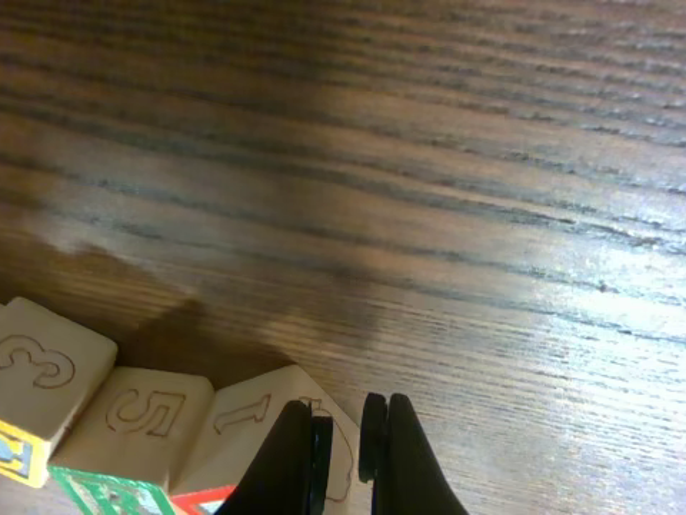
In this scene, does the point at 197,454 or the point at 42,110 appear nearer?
the point at 42,110

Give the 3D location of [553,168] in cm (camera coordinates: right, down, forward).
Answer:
(3.3, -1.4, 7.5)

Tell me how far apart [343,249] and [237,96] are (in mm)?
34

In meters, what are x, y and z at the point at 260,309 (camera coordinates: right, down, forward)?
(-0.019, 0.012, 0.104)

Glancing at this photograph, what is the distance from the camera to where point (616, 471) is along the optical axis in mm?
118

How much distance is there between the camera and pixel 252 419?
0.11 m

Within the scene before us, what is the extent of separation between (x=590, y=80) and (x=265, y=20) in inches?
1.88

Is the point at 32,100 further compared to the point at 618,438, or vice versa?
the point at 618,438

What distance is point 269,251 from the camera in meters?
0.09

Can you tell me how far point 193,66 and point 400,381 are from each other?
0.08m

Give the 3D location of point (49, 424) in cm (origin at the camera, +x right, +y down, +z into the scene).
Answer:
(-6.5, 3.7, 9.9)

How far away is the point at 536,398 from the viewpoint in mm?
107

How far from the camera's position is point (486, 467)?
12.6 cm

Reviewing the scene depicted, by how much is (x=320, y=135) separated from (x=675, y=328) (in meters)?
0.07

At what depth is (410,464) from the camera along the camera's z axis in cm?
6.5

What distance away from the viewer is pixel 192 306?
10.7 centimetres

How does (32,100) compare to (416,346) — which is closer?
(32,100)

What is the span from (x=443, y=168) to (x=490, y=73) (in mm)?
16

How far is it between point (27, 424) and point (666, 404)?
13.8cm

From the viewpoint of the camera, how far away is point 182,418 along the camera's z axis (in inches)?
4.39

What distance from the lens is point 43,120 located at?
84 mm
